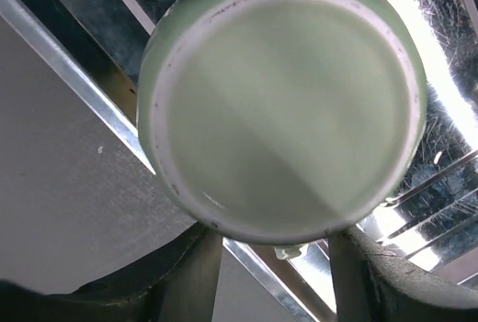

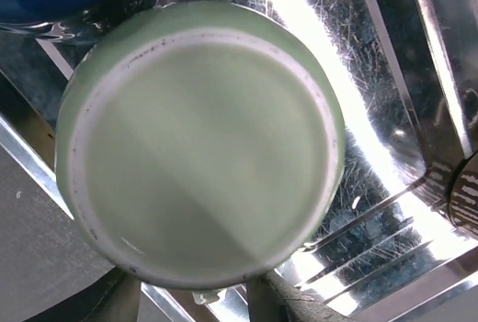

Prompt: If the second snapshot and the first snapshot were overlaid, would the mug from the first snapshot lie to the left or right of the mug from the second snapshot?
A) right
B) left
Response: A

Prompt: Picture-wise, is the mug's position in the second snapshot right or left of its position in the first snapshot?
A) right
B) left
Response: B

